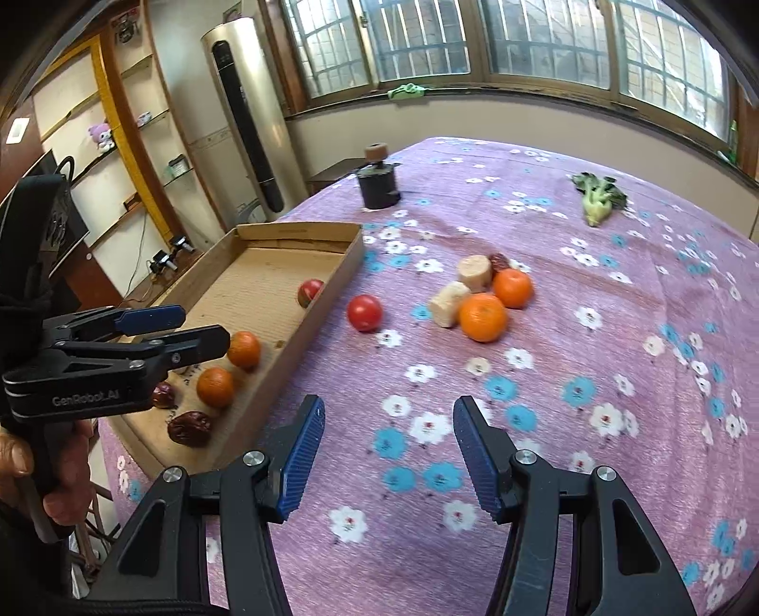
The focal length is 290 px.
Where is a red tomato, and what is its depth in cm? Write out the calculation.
Position in the image: (364, 312)
Endpoints: (365, 294), (365, 333)
Apparent size = 333 − 294 = 39 px
Physical size ≈ 3.1 cm
Distance = focal length × physical size / apparent size = 290 × 3.1 / 39 = 23.1 cm
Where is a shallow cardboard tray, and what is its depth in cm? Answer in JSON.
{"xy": [280, 232], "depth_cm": 34.0}
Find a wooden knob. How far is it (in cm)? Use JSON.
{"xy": [377, 152], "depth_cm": 35.4}
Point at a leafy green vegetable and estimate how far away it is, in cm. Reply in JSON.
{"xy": [599, 197], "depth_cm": 29.5}
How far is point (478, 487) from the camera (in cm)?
7.8
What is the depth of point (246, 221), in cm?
198.1
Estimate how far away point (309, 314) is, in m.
0.23
